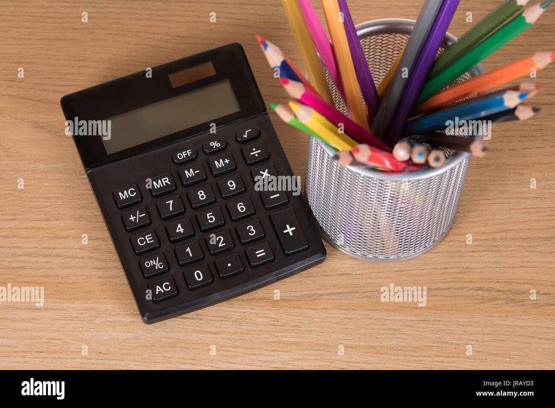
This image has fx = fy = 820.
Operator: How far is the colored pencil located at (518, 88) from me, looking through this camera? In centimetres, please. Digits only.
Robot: 37.8
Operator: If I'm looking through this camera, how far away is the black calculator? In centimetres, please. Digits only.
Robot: 50.3
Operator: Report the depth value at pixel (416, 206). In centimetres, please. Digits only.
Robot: 44.4
